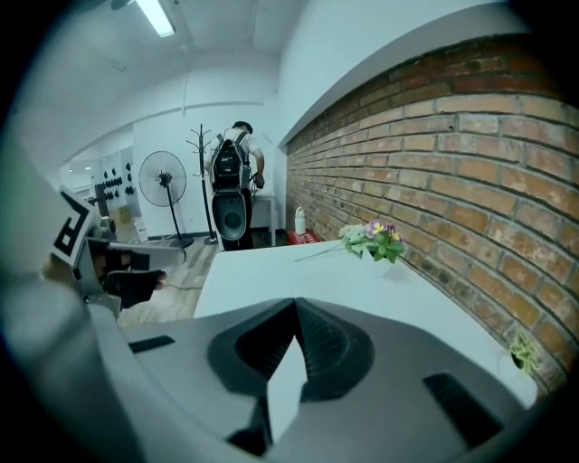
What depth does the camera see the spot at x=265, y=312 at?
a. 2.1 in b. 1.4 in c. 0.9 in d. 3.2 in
d
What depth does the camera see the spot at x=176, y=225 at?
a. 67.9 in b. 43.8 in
a
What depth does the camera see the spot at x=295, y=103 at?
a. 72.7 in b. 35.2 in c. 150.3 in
b
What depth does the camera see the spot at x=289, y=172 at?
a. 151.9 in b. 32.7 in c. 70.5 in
c
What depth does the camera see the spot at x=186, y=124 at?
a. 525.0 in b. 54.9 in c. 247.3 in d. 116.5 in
b
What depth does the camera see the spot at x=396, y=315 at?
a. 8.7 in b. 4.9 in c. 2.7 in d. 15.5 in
a
